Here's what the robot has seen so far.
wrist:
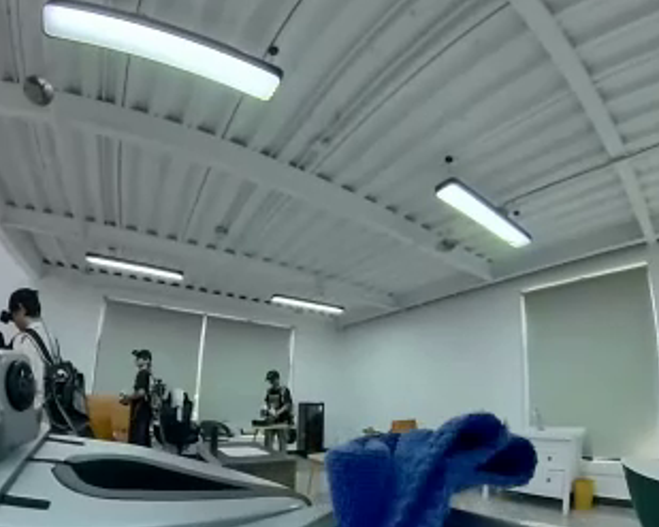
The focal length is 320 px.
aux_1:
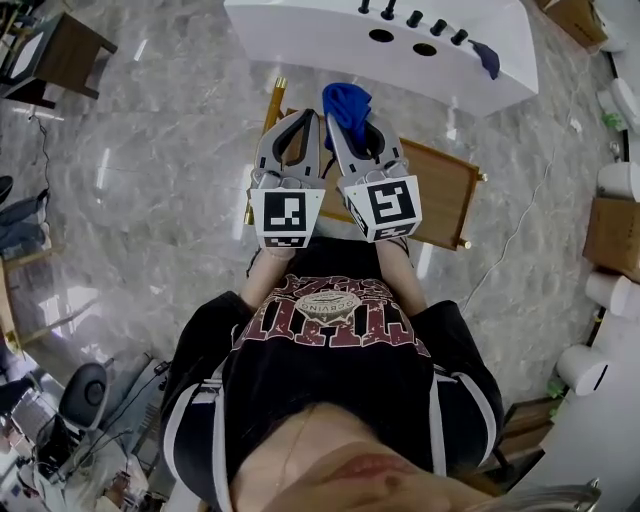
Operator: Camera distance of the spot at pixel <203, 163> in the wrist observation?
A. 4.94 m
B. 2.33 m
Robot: B.
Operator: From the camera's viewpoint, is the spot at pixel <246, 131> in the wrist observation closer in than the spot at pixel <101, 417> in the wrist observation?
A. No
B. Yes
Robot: B.
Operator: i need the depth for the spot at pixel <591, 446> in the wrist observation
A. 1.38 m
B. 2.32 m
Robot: B.
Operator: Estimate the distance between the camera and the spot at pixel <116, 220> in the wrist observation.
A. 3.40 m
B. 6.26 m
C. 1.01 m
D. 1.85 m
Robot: A.
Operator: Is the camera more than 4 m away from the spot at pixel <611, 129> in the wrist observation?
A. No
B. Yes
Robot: A.
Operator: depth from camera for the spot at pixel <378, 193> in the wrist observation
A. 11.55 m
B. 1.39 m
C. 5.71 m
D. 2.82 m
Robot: D.
